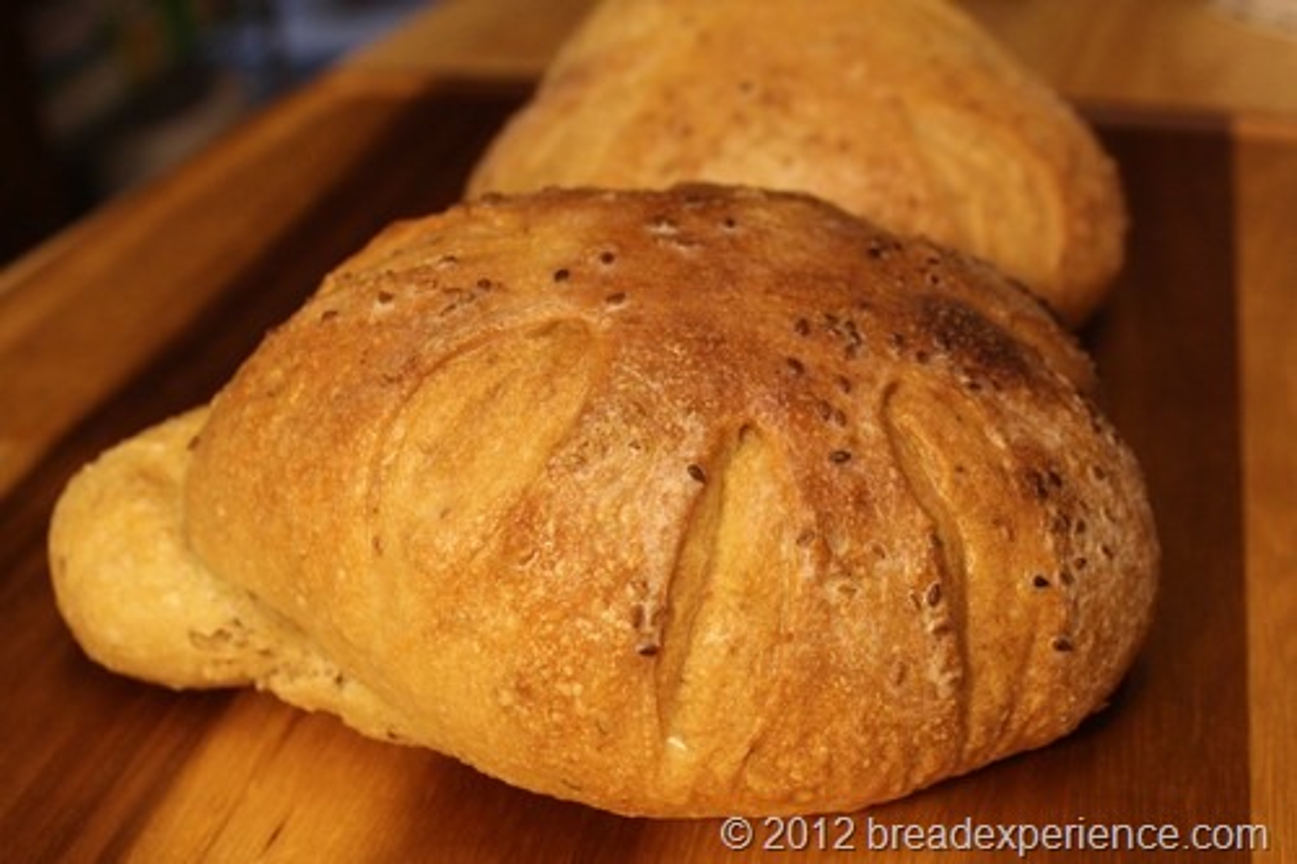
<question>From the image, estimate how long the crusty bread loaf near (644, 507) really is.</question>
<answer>230 millimeters.</answer>
